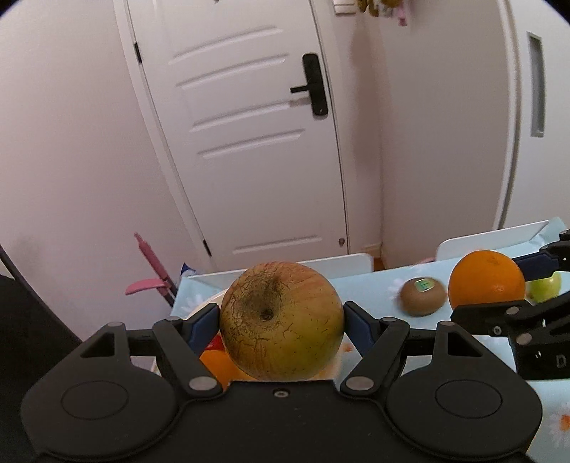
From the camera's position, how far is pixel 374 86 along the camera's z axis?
2.989 feet

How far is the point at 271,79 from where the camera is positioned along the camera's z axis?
0.93 meters

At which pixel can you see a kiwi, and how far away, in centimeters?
(423, 297), 27.2 centimeters

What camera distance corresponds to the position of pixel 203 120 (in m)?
1.03

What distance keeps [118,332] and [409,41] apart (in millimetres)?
820

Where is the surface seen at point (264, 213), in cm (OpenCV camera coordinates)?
(-8.5, -16.3, 130.4)

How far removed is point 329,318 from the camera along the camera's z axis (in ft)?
0.40

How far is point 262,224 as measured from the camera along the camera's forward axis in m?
1.34

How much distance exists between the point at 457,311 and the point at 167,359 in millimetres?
144

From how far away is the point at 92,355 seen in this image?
0.07 m

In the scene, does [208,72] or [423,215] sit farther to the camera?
[208,72]

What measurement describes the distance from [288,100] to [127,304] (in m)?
1.00

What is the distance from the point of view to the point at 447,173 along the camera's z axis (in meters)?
0.55

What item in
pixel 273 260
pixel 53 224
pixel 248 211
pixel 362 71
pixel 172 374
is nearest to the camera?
pixel 172 374

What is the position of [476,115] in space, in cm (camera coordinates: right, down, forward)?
(37.4, -25.2, 36.1)

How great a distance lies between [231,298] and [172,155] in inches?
46.70

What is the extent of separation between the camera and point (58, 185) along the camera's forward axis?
543 mm

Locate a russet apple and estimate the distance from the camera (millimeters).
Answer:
(281,320), 120 millimeters

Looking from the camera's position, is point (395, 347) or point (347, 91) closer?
point (395, 347)
